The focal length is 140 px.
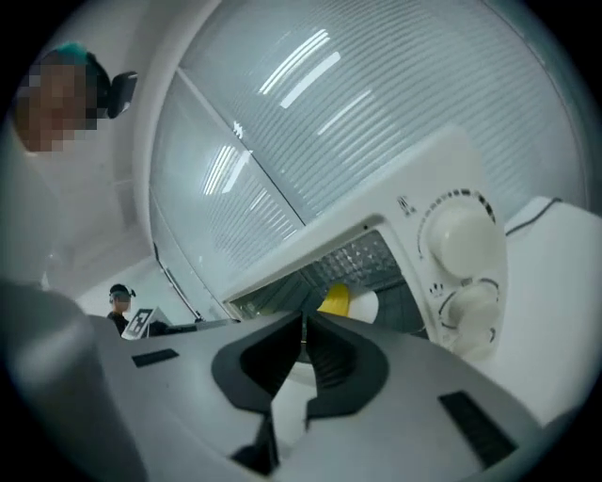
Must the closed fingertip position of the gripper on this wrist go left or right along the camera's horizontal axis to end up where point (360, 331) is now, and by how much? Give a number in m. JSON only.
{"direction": "right", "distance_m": 0.038}

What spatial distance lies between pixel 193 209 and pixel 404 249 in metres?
0.950

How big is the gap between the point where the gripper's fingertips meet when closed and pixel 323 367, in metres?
0.049

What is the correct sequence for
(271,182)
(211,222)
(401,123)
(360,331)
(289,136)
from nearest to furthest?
(360,331)
(401,123)
(289,136)
(271,182)
(211,222)

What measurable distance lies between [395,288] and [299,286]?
27.0cm

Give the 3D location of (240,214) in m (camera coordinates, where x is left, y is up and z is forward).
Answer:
(0.251, 0.105, 0.536)

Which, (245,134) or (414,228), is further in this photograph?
(245,134)

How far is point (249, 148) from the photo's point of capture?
1.338ft

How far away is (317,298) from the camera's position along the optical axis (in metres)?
0.461

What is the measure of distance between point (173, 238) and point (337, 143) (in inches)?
58.90

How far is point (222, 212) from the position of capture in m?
0.582

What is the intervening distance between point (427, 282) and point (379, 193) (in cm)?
7.1

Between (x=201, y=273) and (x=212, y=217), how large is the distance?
637 mm

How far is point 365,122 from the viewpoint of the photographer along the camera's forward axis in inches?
10.26

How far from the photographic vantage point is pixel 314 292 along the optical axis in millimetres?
466

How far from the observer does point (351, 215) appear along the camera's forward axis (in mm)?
88

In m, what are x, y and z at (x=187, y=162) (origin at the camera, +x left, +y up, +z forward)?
(0.613, 0.415, 0.576)

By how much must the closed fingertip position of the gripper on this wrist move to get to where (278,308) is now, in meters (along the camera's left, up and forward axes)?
(0.056, -0.124, 0.242)

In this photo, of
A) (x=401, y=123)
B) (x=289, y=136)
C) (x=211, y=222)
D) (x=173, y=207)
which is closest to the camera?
(x=401, y=123)

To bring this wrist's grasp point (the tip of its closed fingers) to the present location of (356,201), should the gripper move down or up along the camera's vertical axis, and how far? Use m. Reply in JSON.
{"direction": "up", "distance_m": 0.077}

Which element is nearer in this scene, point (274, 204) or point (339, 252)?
point (339, 252)

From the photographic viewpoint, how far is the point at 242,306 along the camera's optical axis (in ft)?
0.936

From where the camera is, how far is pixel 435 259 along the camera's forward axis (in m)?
0.071

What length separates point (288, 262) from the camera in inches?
5.11

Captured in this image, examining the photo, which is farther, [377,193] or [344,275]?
[344,275]

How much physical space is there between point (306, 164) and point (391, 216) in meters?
0.349

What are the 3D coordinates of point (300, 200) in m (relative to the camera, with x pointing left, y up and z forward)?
(0.008, 0.117, 0.413)
